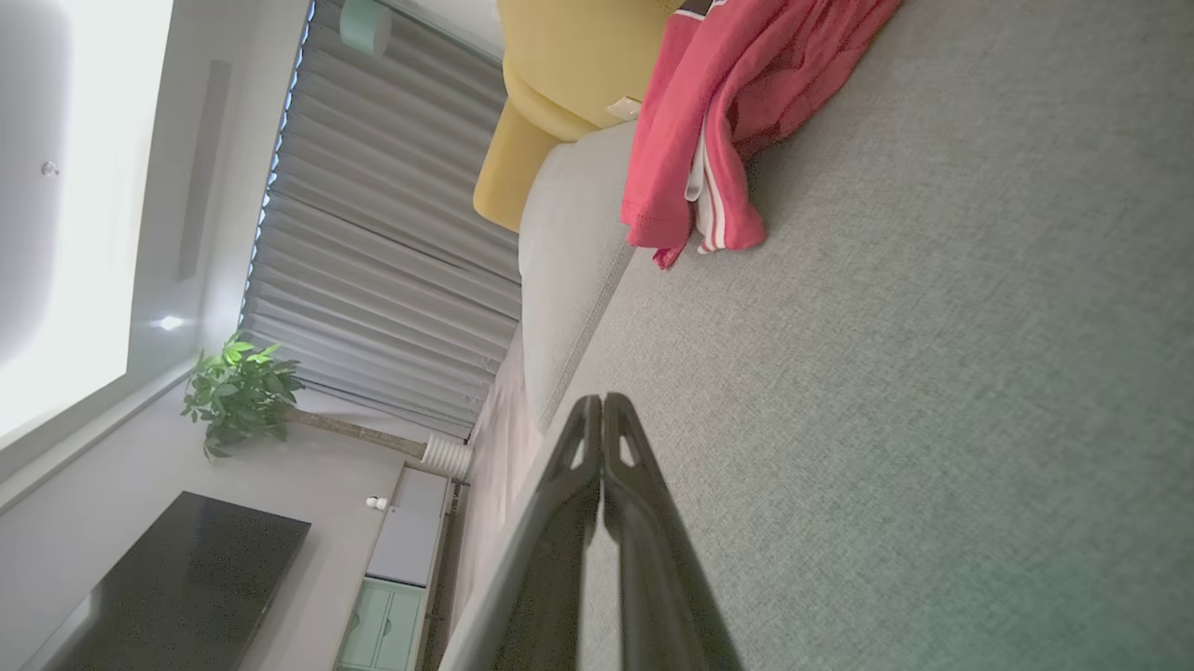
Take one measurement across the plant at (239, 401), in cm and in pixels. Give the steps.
Physical size ≈ 79.5 cm
Endpoints: (222, 457), (257, 347)
Size in the image = √((257 − 222)² + (457 − 347)²) = 115 px
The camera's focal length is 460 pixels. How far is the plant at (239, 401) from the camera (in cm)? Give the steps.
Distance from the camera = focal length × physical size ÷ size in the image = 460 × 79.5 ÷ 115 = 318.0 cm
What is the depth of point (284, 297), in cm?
364.8
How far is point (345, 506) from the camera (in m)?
3.064
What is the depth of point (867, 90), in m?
0.202
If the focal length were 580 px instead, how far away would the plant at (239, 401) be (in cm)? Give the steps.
Distance from the camera = focal length × physical size ÷ size in the image = 580 × 79.5 ÷ 115 = 401.0 cm
